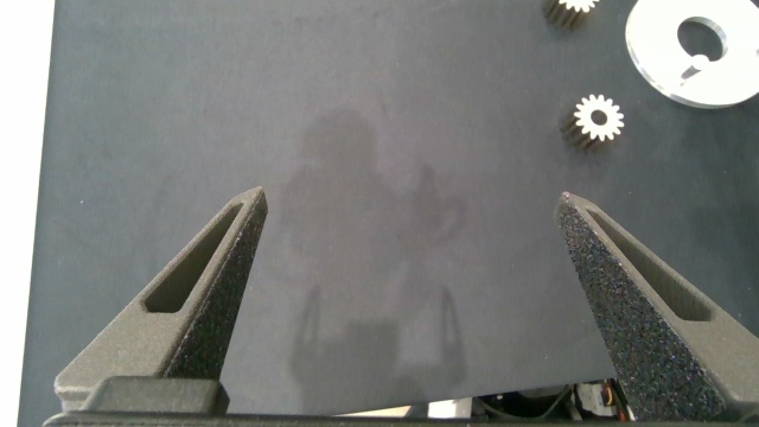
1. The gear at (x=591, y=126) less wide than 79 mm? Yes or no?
yes
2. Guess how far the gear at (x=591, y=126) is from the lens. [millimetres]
That's 317 mm.
